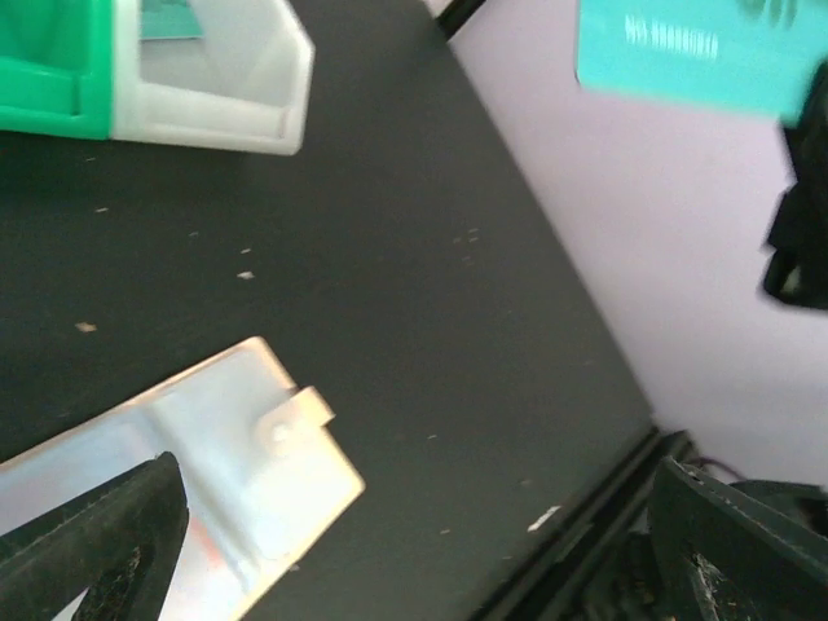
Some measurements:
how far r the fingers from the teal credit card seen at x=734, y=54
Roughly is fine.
Around 0.12 m, I'd say.
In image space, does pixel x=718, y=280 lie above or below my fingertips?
Pixel x=718, y=280 appears above the fingertips in the image.
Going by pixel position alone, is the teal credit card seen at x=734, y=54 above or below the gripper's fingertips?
In the 2D image, the teal credit card seen at x=734, y=54 is above the gripper's fingertips.
